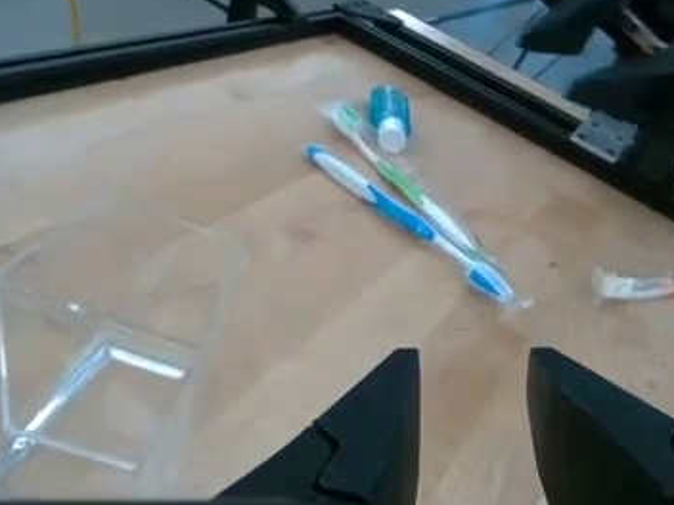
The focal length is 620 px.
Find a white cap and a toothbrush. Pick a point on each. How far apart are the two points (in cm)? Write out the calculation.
White cap: at (393, 136), depth ≈ 49.4 cm
Toothbrush: at (487, 280), depth ≈ 39.6 cm
Difference in the image plane ≈ 12.7 cm
Depth difference = 49.4 - 39.6 = 9.8 cm
Straight-line distance = sqrt(difference in the image plane^2 + depth difference^2) = sqrt(12.7^2 + 9.8^2) = 16.0 cm
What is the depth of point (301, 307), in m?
0.335
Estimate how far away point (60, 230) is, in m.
0.318
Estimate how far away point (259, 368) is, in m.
0.294
